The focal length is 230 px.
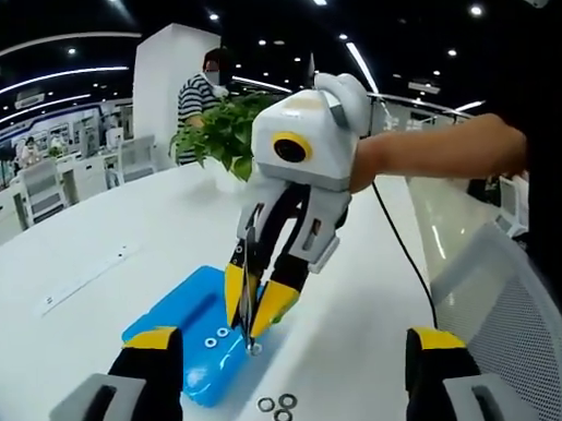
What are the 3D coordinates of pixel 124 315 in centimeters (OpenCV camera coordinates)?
(-24.0, 15.2, 26.4)

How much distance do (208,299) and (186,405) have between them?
16.9 cm

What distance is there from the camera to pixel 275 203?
7.50 inches

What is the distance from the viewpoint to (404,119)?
5.369m

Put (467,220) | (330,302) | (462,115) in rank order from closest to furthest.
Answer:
(330,302), (467,220), (462,115)

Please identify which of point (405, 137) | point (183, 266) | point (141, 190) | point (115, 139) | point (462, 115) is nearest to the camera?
point (405, 137)

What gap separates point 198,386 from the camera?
0.603ft

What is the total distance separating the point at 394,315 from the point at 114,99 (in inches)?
239.76

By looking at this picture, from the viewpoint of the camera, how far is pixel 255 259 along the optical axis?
17.5 centimetres

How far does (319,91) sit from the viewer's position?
0.503ft

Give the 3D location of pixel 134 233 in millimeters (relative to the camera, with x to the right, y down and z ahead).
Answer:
(-366, 51, 491)

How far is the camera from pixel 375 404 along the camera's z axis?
166 millimetres

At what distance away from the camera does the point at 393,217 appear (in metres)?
0.640

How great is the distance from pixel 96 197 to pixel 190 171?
1.612 ft

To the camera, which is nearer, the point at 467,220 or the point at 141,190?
the point at 141,190

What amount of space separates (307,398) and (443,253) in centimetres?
246.0

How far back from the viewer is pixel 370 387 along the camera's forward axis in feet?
0.614

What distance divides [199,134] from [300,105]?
624 millimetres

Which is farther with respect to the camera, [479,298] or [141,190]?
[141,190]

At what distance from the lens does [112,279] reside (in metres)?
0.332

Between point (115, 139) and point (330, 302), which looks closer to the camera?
point (330, 302)

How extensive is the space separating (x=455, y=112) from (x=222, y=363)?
7.082 meters

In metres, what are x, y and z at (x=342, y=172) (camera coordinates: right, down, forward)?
(0.042, -0.027, 0.155)
